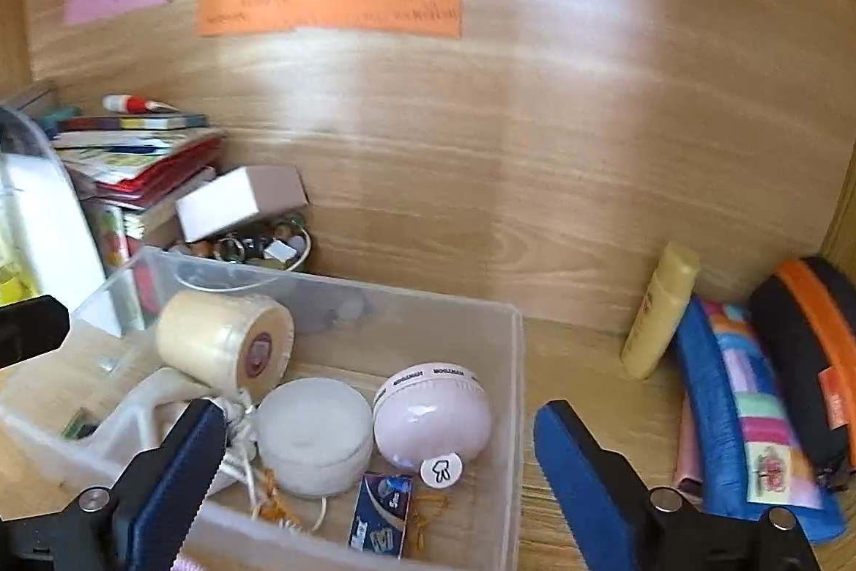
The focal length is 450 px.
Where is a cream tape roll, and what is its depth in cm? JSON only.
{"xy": [223, 341], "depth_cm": 23.5}
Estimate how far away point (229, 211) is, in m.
0.298
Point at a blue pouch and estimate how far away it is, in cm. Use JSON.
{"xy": [743, 426], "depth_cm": 18.0}
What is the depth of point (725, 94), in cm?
21.4
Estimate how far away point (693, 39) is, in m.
0.204
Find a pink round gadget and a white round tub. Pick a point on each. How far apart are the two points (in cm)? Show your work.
Pink round gadget: pixel (432, 418), depth: about 21.0 cm
White round tub: pixel (311, 440), depth: about 22.2 cm
Difference in the image plane: about 6.2 cm
Depth difference = 22.2 - 21.0 = 1.2 cm
Total distance = sqrt(difference in the image plane^2 + depth difference^2) = sqrt(6.2^2 + 1.2^2) = 6.3 cm
